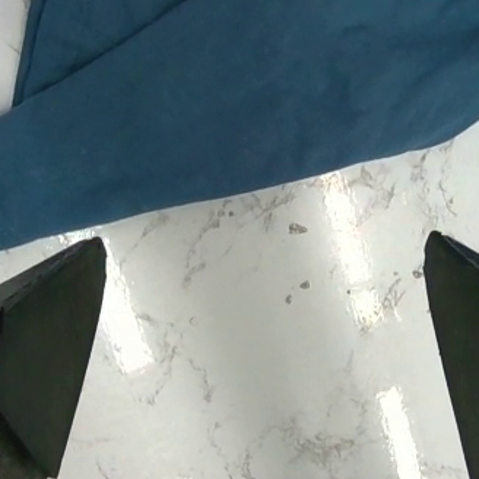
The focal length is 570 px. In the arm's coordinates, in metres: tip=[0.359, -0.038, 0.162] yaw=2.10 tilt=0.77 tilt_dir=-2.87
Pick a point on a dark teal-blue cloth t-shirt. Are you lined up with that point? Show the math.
Dark teal-blue cloth t-shirt: at (275, 5)
Where the gripper would land if it went straight down: (199, 176)
Offset right in the image: about 0.040 m
Offset up in the image: about 0.083 m
Image right, in the arm's axes = (cos(yaw), sin(yaw)) = (cos(2.10), sin(2.10)) = (-0.505, 0.863)
Image up, in the arm's axes = (-sin(yaw), cos(yaw)) = (-0.863, -0.505)
Move = offset right * image right + offset up * image up = 0.040 * (-0.505, 0.863) + 0.083 * (-0.863, -0.505) = (-0.092, -0.007) m
New position = tip + move = (0.359, -0.038) + (-0.092, -0.007) = (0.267, -0.045) m
Length of the move = sqrt((-0.092)^2 + (-0.007)^2) = 0.092 m
Lined up (within 0.02 m)? 0.092 >= 0.02, so no
